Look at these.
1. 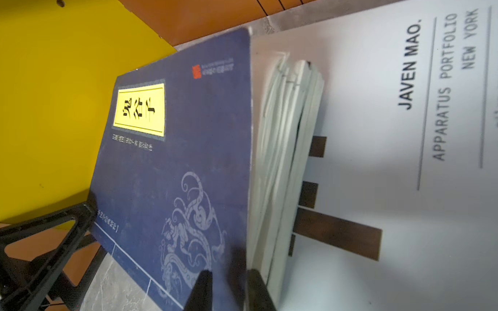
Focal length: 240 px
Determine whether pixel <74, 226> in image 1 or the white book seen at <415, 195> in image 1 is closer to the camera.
The white book seen at <415, 195> in image 1
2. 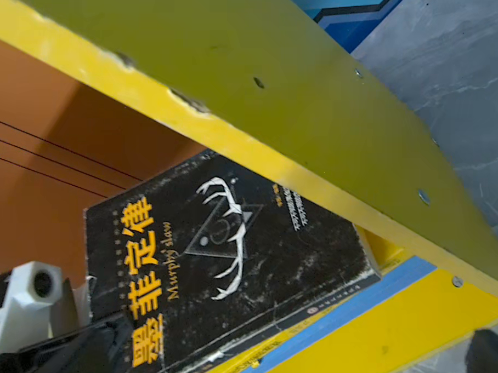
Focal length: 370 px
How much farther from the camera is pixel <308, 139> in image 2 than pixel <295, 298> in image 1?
0.028 meters
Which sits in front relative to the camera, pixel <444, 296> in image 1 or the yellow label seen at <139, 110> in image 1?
Pixel <444, 296> in image 1
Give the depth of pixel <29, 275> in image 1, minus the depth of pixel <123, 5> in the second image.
0.067 meters
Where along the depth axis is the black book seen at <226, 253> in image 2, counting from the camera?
0.262 meters
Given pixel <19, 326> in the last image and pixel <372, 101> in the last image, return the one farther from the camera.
Pixel <19, 326> in the last image
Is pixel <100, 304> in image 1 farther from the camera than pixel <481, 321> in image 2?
Yes
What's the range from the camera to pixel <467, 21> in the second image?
0.388 meters
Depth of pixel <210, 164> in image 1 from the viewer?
0.112 meters
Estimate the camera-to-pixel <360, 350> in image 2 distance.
0.363 meters
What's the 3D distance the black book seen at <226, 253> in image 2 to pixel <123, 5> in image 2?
0.177 meters
